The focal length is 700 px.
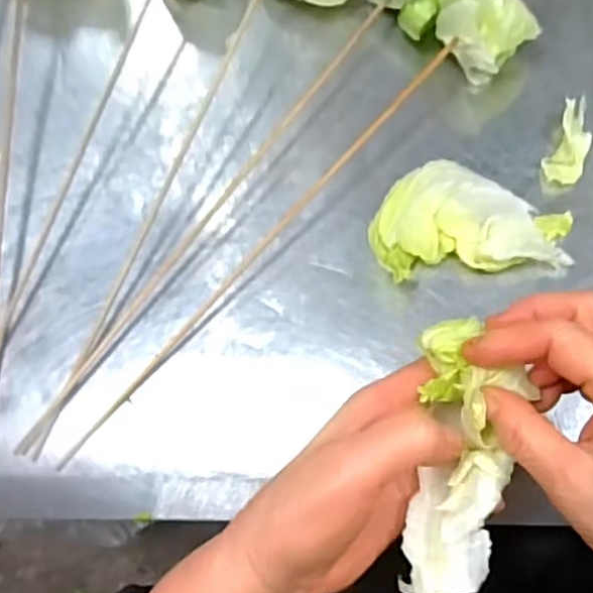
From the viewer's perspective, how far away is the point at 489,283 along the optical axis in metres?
0.400

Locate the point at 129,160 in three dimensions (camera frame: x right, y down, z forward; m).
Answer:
(-0.091, -0.074, 0.449)

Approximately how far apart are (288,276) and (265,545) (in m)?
0.189

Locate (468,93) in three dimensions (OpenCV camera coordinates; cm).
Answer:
(11.0, -12.4, 44.6)

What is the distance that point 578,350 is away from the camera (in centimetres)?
25.1

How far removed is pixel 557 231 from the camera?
0.399 m

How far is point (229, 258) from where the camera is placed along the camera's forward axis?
0.423m

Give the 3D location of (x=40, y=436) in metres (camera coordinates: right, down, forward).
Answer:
(-0.135, 0.080, 0.408)

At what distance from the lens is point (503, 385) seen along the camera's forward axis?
0.936 feet

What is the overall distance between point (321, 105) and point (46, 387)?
0.226 meters

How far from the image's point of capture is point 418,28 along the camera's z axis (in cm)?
43.2

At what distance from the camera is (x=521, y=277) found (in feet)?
1.310

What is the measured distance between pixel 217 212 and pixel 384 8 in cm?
15.8

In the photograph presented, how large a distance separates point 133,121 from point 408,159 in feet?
0.532

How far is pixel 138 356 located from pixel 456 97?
24.6cm

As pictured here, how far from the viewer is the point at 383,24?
450 mm

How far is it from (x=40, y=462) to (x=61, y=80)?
0.224 metres

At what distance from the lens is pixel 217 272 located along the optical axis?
0.421 metres
